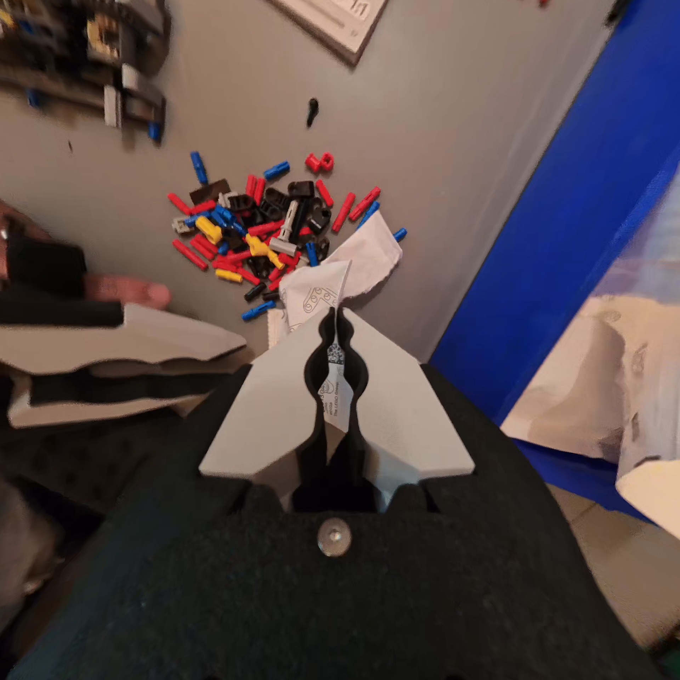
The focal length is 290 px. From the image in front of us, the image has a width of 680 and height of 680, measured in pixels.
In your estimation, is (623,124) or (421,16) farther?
(421,16)

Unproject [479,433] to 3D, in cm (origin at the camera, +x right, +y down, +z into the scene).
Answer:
(3.5, 2.4, 7.2)

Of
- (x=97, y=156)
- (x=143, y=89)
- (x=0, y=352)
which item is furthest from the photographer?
(x=97, y=156)

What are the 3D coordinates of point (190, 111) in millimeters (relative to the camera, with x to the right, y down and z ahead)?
(-85, -130, 163)

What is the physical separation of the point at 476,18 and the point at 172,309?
24.3 centimetres

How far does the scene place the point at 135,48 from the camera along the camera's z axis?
145 millimetres

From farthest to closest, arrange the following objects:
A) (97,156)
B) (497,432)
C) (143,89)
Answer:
(97,156) → (143,89) → (497,432)

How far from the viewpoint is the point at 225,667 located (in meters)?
0.037

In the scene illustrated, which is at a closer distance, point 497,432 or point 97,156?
point 497,432

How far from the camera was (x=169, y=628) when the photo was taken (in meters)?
0.040

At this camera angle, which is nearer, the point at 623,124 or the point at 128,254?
the point at 623,124

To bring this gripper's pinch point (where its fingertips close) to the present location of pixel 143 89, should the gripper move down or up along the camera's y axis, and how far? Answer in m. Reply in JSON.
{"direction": "up", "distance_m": 0.112}

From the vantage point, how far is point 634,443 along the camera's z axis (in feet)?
0.404

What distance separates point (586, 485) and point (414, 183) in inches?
8.28

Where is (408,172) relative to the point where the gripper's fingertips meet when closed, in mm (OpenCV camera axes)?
(42, -86, 20)

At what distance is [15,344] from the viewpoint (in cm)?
10.8

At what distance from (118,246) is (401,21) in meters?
0.208

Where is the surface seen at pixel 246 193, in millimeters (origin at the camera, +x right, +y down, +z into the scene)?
(-56, -88, 171)

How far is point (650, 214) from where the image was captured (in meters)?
0.088

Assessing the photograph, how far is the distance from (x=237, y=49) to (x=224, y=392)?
188mm

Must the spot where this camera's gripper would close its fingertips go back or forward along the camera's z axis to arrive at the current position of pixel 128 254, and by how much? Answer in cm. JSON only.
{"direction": "forward", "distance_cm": 3.2}

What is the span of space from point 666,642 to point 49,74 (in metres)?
0.666

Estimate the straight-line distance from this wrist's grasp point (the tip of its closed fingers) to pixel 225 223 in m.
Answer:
0.091

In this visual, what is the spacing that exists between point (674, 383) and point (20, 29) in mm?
314

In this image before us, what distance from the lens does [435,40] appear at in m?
0.155

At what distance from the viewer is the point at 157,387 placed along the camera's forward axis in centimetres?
16.7

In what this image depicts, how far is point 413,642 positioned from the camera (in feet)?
0.128
